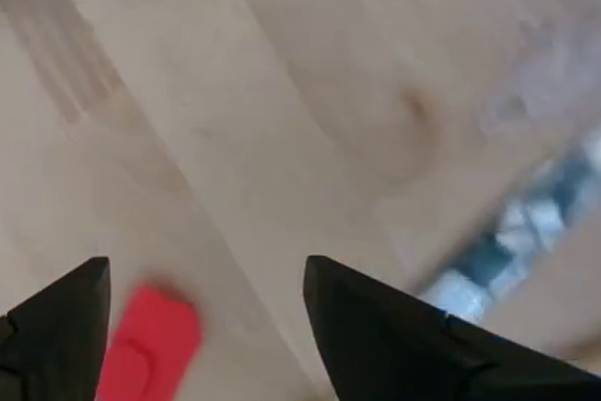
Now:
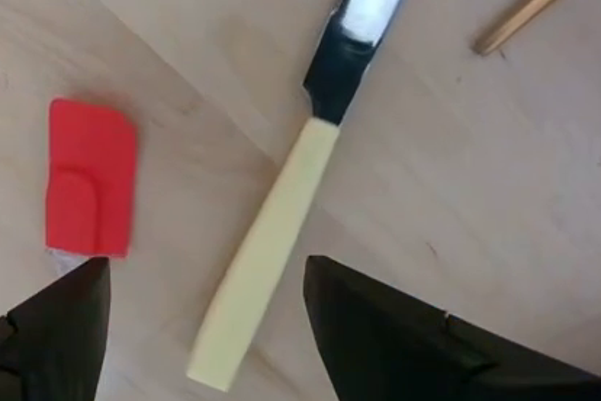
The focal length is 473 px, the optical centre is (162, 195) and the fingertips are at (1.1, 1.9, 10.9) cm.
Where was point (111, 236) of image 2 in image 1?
out of view
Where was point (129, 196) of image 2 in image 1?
[177, 382]
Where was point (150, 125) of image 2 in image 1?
[215, 328]
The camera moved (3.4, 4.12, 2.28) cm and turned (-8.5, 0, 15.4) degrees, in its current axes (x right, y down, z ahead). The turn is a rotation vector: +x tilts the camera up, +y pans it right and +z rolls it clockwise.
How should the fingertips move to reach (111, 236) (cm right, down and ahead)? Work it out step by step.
In image 1: out of view, so can't triangulate
Depth by eye ≈ 18.3 cm
Right of the camera = (x - centre x) * depth / focal length = (111 - 162) * 18.3 / 473 = -2.0 cm
Down from the camera = (y - centre y) * depth / focal length = (236 - 195) * 18.3 / 473 = 1.6 cm
Offset = (right, down, depth) - fingertips = (-2.0, 1.6, 18.3) - (1.1, 1.9, 10.9) = (-3.1, -0.3, 7.4) cm
Would closing now pinch that exact spot? no
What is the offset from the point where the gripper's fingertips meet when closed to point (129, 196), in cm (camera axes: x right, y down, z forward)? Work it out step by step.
In image 1: (177, 382)
Lens distortion: small
Corrected for the turn = (177, 382) rotated by (8.5, 0, -15.4) degrees = (214, 296)
Disparity in y = 296 - 196 = 100 px
Pixels from centre = 296 - 195 = 101 px
Depth = (focal length * move down - pixels from centre * move ahead) / disparity = (473 * 4.12 - 101 * 2.28) / 100 = (1948.76 - 230.28) / 100 = 1718.48 / 100 = 17.2 cm
Right of the camera = (x - centre x) * depth / focal length = (129 - 162) * 17.2 / 473 = -1.2 cm
Down from the camera = (y - centre y) * depth / focal length = (196 - 195) * 17.2 / 473 = 0.0 cm
Offset = (right, down, depth) - fingertips = (-1.2, 0.0, 17.2) - (1.1, 1.9, 10.9) = (-2.3, -1.9, 6.3) cm
Would closing now pinch that exact spot? no
